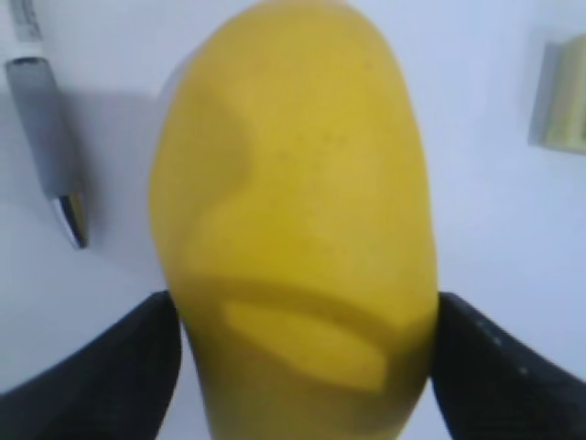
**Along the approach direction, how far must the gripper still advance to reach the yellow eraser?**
1.1 inches.

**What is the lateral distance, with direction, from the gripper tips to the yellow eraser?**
Right: 2.9 inches.

